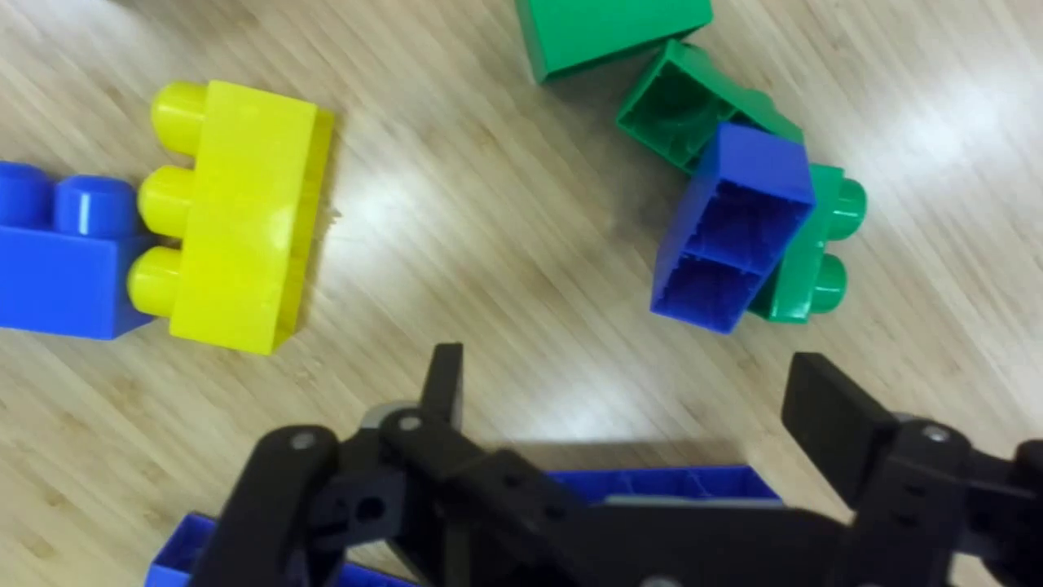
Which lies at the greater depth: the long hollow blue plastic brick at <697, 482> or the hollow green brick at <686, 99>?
The long hollow blue plastic brick.

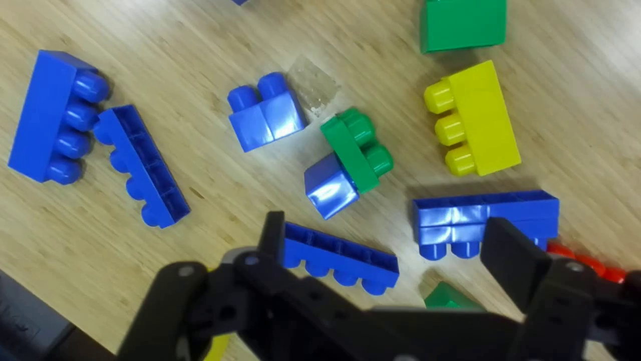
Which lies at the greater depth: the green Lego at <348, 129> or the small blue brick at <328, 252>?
The small blue brick.

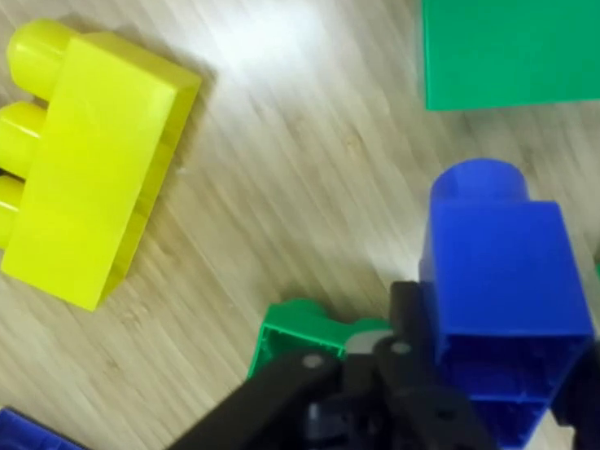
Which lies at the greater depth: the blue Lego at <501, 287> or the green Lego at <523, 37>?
The green Lego.

